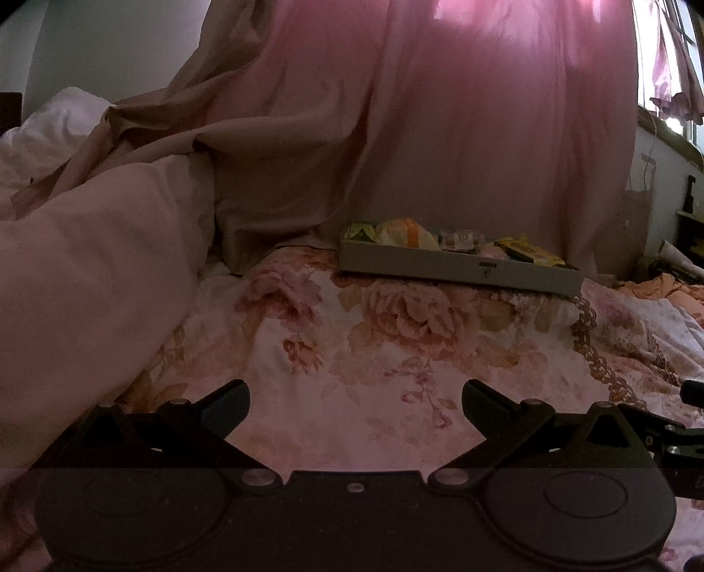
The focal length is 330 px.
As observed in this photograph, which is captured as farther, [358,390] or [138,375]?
[358,390]

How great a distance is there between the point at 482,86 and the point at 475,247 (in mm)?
404

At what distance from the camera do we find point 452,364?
13.78 inches

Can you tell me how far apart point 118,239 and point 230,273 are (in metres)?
0.25

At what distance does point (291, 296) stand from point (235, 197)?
0.624 ft

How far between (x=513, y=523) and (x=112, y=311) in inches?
10.17

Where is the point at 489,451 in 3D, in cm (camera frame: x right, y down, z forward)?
(3.2, 3.5, 6.9)

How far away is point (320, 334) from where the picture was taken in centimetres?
36.5

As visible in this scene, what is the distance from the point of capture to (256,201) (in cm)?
46.1

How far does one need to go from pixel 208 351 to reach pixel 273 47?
51.3 centimetres

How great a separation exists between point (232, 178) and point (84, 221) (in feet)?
0.91

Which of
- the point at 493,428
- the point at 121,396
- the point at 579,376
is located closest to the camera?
the point at 493,428

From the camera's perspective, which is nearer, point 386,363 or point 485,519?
point 485,519

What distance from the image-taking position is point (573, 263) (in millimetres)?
702

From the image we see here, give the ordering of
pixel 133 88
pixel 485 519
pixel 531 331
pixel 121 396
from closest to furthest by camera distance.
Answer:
pixel 485 519, pixel 121 396, pixel 531 331, pixel 133 88

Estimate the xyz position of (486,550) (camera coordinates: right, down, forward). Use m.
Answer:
(0.021, 0.039, 0.038)

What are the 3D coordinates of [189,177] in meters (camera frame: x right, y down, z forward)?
(-0.196, -0.150, 0.337)

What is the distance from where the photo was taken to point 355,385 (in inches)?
12.28

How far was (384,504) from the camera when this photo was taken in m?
0.05

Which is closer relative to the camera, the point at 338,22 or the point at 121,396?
the point at 121,396

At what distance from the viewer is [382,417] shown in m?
0.28

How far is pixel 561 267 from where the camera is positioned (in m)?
0.39

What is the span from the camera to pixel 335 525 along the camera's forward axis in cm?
4.7
